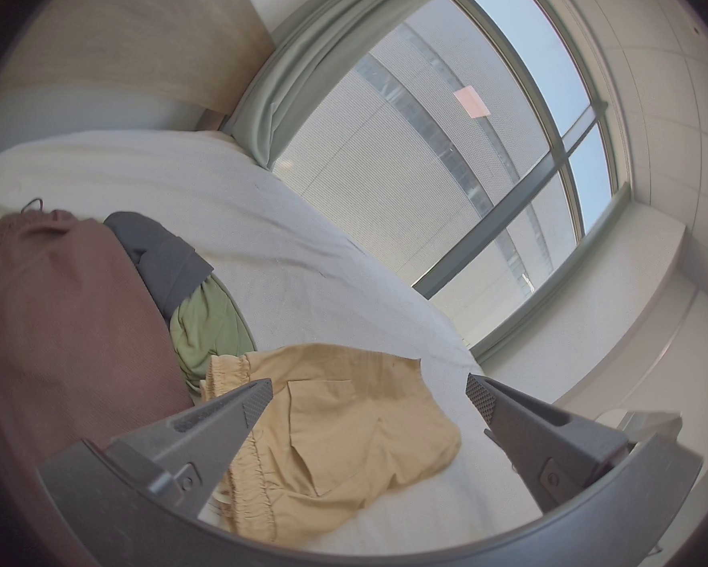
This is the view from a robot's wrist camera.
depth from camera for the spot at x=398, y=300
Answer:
It's about 92.5 cm away.
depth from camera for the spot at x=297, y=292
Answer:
It's about 42.2 cm away.
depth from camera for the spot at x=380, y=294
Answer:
It's about 79.3 cm away.
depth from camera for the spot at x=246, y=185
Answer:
It's about 58.3 cm away.
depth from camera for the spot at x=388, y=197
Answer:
It's about 119.8 cm away.
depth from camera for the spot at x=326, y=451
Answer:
It's about 18.3 cm away.
